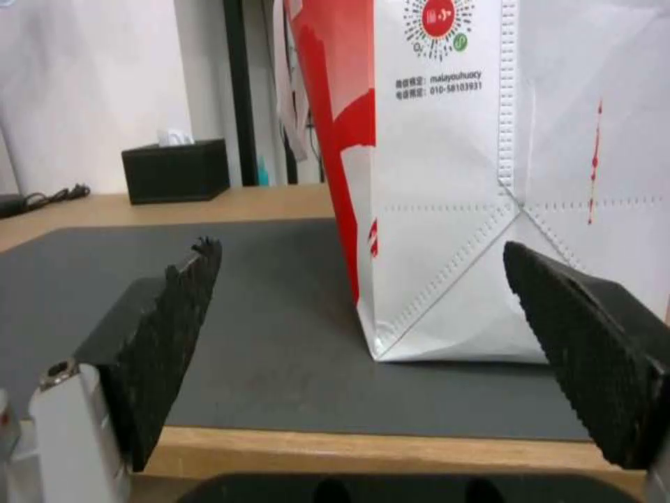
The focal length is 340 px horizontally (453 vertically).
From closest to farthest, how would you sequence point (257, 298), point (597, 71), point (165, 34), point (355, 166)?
point (597, 71), point (355, 166), point (257, 298), point (165, 34)

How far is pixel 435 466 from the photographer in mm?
227

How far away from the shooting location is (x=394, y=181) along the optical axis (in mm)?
277

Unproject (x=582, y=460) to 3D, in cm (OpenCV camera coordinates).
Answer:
(16.2, 10.5, 22.1)

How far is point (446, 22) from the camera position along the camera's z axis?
0.240m

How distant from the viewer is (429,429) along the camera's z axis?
25.0 centimetres

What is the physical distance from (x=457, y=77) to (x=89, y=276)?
522 mm

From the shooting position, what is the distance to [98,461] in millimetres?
60

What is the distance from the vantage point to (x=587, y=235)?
24.6cm

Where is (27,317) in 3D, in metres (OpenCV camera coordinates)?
(-0.371, 0.061, 0.404)

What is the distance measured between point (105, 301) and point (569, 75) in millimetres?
507

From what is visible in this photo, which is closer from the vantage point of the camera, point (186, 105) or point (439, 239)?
point (439, 239)

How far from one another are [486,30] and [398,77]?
0.208ft

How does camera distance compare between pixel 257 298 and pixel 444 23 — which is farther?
pixel 257 298

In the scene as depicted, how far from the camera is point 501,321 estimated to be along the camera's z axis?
277 mm

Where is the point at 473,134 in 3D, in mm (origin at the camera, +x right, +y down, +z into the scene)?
(102, -64, 251)

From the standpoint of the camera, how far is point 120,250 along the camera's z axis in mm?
563

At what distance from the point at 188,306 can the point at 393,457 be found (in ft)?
0.607

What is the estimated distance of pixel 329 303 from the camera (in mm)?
389

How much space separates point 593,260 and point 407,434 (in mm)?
168

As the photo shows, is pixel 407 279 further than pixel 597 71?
Yes

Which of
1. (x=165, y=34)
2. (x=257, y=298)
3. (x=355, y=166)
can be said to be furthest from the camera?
(x=165, y=34)
